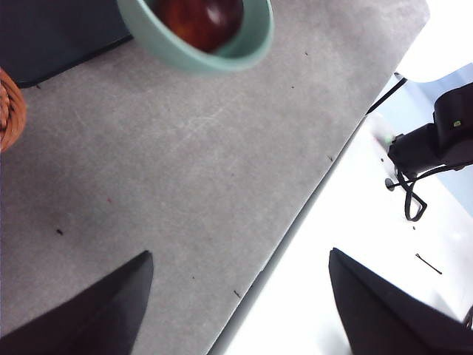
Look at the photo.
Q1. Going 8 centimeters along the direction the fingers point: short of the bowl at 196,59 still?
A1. Yes.

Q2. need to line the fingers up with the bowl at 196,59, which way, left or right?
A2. Left.

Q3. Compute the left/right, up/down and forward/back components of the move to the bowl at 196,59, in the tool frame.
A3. Left: 3.4 centimeters, up: 6.6 centimeters, forward: 14.8 centimeters.

